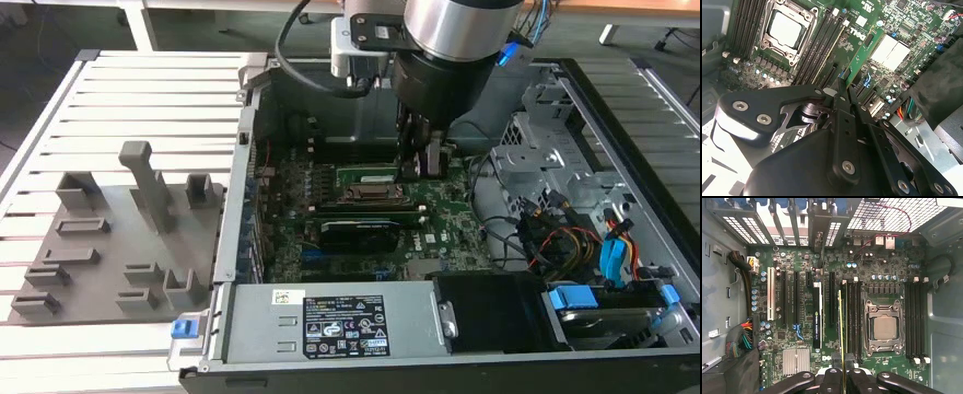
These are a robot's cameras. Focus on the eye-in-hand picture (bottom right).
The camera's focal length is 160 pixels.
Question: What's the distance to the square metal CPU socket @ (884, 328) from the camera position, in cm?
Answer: Maybe 29.1 cm.

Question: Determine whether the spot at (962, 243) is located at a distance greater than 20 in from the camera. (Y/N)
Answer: N

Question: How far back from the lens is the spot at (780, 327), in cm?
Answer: Maybe 27.4 cm.

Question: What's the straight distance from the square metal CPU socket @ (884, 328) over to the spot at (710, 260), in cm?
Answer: approx 27.1 cm

